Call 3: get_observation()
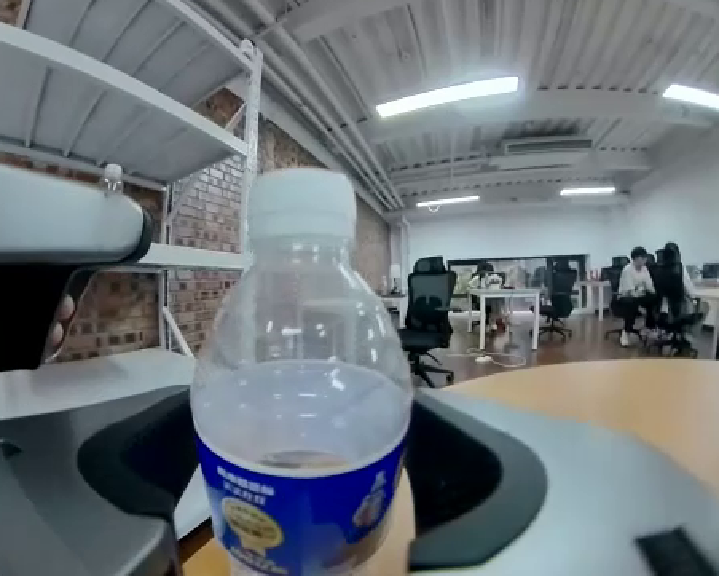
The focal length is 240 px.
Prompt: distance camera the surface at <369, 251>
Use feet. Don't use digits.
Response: Thirteen feet.

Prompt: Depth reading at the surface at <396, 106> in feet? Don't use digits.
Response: Five feet.

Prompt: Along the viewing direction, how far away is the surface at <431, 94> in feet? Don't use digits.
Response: Five feet.

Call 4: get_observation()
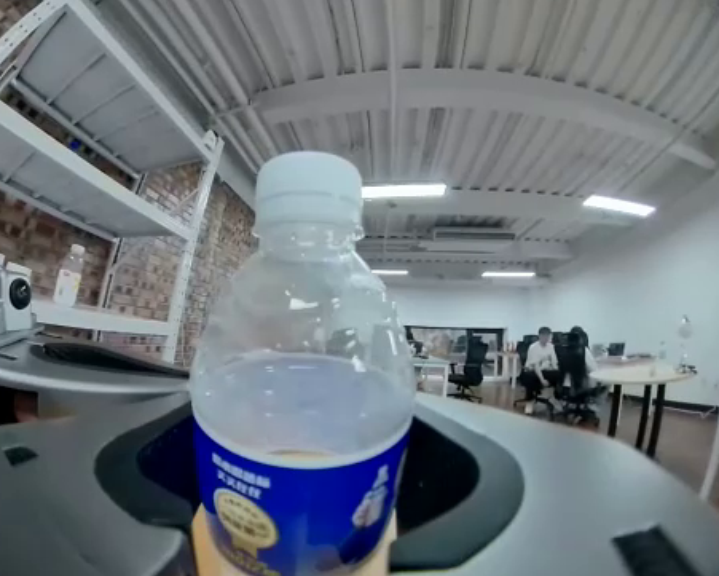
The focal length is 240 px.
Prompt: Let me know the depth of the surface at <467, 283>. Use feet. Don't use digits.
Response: Fifteen feet.

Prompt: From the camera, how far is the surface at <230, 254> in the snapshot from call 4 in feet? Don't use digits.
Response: Six feet.

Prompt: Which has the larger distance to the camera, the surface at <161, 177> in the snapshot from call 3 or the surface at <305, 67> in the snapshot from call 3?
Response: The surface at <305, 67> in the snapshot from call 3.

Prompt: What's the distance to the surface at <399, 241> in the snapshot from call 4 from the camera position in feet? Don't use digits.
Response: Thirteen feet.

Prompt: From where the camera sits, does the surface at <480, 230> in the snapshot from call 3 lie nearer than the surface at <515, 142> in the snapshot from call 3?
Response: No.

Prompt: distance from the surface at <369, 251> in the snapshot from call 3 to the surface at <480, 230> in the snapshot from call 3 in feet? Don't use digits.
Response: Seven feet.

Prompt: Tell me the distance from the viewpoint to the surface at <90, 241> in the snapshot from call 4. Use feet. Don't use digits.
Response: Two feet.

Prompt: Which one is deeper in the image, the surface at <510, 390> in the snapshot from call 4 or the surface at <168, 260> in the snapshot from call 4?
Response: The surface at <510, 390> in the snapshot from call 4.

